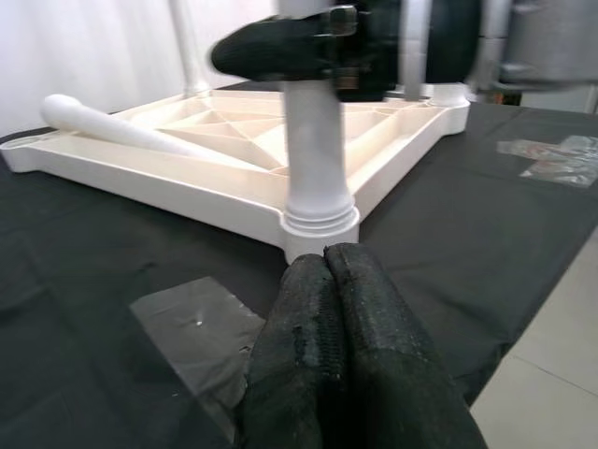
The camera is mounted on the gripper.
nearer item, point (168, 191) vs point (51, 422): point (51, 422)
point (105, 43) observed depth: 77 cm
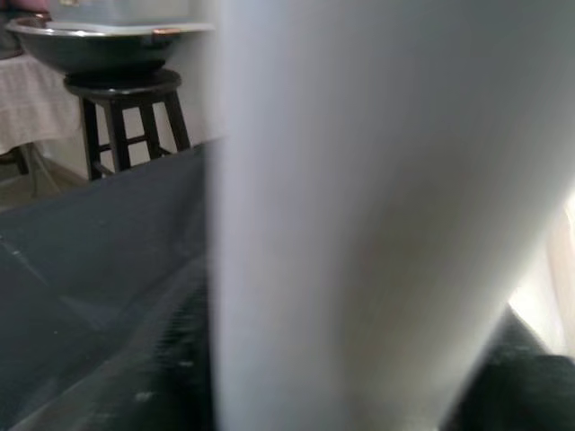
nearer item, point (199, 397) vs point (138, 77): point (199, 397)
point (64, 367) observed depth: 21 cm
